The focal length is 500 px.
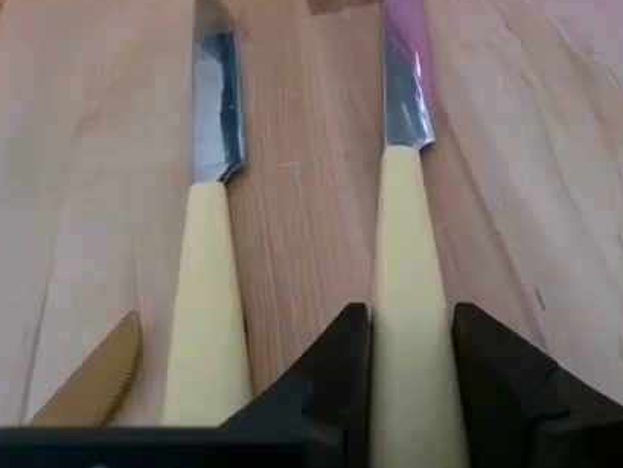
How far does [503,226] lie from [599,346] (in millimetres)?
37

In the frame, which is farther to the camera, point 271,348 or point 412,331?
point 271,348

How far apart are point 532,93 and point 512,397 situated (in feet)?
0.374

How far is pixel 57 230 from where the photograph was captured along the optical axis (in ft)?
0.495

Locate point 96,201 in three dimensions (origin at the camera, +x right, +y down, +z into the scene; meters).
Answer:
(-0.065, -0.010, 0.155)

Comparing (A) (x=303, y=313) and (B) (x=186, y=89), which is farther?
(B) (x=186, y=89)

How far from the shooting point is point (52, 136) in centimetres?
17.6

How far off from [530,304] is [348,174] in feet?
0.202

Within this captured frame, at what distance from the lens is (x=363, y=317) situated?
9.6 centimetres

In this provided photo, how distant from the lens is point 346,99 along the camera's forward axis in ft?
0.519

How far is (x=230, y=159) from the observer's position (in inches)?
5.84

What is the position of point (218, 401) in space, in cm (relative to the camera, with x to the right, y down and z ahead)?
(-1.9, 3.5, 10.4)

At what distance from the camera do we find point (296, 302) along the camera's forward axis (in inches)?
4.83

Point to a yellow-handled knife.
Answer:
(405, 296)

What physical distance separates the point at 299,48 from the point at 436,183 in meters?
0.077

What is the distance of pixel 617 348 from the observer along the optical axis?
3.97 inches

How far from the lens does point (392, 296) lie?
3.94 inches

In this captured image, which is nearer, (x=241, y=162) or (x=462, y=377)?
(x=462, y=377)
